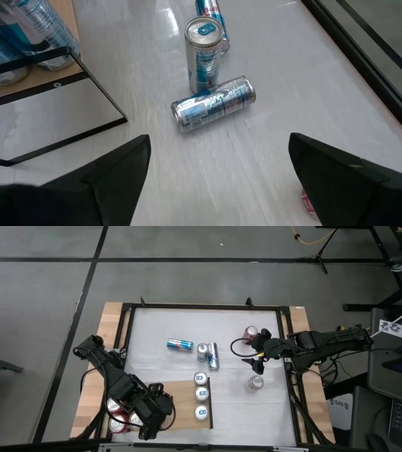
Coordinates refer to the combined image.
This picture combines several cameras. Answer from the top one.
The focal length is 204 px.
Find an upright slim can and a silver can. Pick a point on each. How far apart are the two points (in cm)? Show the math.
Upright slim can: at (204, 53), depth ≈ 27.4 cm
Silver can: at (214, 104), depth ≈ 31.7 cm
Gap across the image ≈ 6.9 cm
Depth gap = 31.7 - 27.4 = 4.3 cm
Total distance = √(gap across the image² + depth gap²) = √(6.9² + 4.3²) = 8.1 cm
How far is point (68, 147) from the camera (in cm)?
33.9
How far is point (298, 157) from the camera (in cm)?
10.0
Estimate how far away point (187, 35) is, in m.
0.268
